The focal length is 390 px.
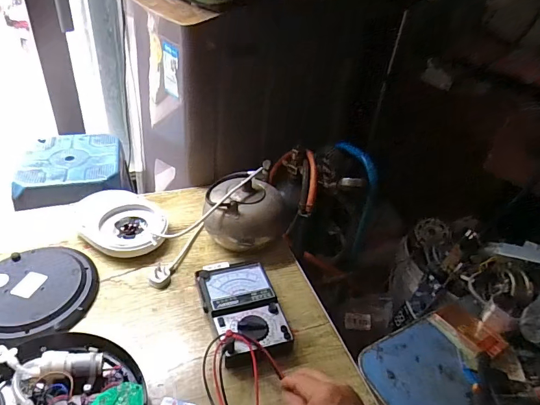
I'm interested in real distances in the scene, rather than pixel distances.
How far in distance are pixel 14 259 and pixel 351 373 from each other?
0.618 m

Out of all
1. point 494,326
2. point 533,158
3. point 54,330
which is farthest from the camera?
point 533,158

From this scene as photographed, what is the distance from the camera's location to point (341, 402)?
445mm

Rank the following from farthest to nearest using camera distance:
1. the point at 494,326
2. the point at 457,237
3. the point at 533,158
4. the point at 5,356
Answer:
the point at 457,237
the point at 533,158
the point at 494,326
the point at 5,356

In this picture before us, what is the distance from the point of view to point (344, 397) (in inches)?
17.73

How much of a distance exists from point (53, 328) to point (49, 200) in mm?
451

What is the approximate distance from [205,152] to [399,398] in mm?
626

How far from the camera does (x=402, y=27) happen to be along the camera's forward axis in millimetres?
1004

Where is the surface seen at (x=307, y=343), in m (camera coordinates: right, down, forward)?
(0.059, 0.224, 0.634)

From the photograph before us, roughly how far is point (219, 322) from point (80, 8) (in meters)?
1.233

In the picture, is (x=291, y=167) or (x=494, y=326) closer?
(x=494, y=326)

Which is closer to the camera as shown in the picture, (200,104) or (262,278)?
(262,278)

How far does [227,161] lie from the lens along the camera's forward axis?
0.974 m

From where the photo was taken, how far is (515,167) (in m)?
0.865

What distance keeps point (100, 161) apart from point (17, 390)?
0.644 meters

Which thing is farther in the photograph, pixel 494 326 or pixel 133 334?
pixel 494 326

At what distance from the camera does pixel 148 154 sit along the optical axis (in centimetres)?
122.8

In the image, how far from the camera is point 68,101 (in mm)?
1281

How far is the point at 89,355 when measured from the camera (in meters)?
0.521

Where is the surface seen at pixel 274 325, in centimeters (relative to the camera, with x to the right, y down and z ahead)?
(0.7, 18.8, 60.6)

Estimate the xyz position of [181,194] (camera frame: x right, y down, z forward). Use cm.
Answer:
(-21.1, -1.9, 92.4)

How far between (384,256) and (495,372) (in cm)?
47.3

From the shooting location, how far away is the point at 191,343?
61.0 centimetres
